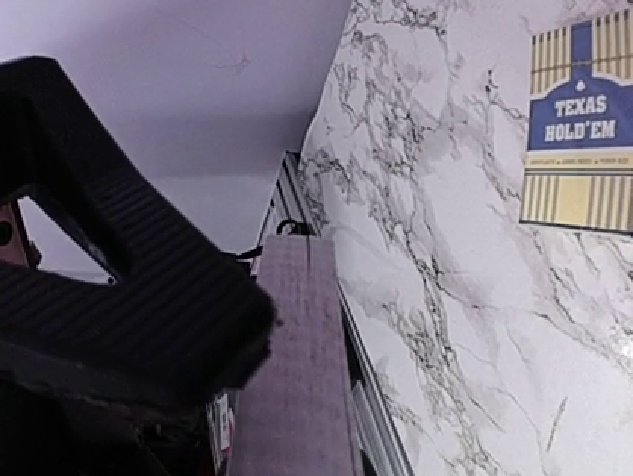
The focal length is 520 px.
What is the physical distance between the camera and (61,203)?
0.07 metres

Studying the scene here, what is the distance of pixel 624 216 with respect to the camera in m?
0.17

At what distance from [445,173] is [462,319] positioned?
0.298 feet

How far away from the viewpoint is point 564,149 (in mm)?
203

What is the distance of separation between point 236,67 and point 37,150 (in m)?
0.50

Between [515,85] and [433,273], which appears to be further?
[433,273]

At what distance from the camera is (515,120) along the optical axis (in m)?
0.26

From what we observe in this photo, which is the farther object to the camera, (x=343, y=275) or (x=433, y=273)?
(x=343, y=275)

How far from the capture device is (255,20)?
51.4cm

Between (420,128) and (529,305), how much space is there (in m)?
0.16

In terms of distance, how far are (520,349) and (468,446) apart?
0.07 meters

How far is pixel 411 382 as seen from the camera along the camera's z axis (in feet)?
1.09

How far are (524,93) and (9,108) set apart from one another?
246mm

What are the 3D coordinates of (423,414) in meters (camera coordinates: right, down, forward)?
(0.068, 0.112, 0.315)

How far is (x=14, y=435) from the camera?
0.367 ft

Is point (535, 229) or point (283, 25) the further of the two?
point (283, 25)

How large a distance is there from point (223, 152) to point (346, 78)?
0.20 metres

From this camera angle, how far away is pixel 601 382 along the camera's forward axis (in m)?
0.19

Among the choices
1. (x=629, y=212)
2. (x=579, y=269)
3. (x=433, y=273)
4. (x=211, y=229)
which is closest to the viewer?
(x=629, y=212)

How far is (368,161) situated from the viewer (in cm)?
42.3

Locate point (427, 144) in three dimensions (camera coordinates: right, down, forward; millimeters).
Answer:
(75, -62, 342)

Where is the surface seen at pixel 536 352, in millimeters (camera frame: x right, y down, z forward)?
(106, 56, 233)

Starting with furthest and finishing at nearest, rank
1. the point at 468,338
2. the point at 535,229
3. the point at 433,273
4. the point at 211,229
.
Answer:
the point at 211,229
the point at 433,273
the point at 468,338
the point at 535,229
